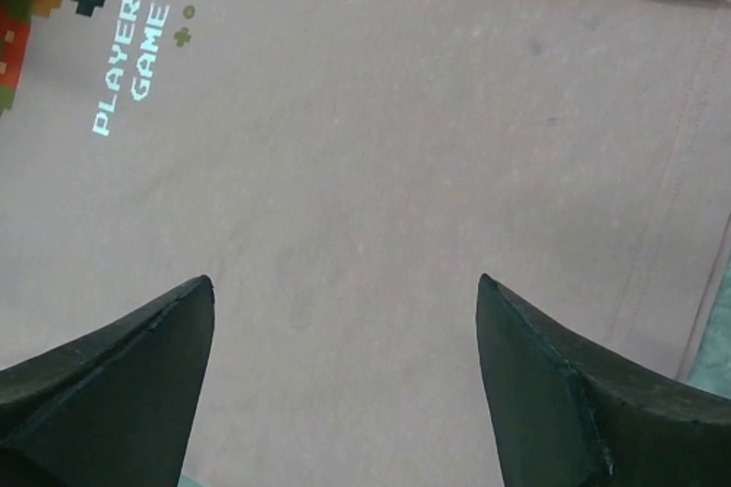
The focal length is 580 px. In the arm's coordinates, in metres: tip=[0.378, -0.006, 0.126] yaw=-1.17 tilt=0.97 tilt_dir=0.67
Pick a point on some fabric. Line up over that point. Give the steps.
Fabric: pixel (391, 88)
Spot straight below the gripper: (445, 274)
Gap right in the picture ≈ -0.025 m
Gap up in the picture ≈ 0.084 m
Picture right, in the arm's axes = (cos(yaw), sin(yaw)) = (cos(-1.17), sin(-1.17)) = (0.390, -0.921)
Picture up, in the arm's axes = (-sin(yaw), cos(yaw)) = (0.921, 0.390)
Move = gap right × picture right + gap up × picture up = -0.025 × (0.390, -0.921) + 0.084 × (0.921, 0.390) = (0.068, 0.056) m
Goal = tip + move = (0.378, -0.006) + (0.068, 0.056) = (0.446, 0.050) m
Length of the move = √(0.068² + 0.056²) = 0.088 m
Lined up already (within 0.02 m)? 0.088 ≥ 0.02, so no
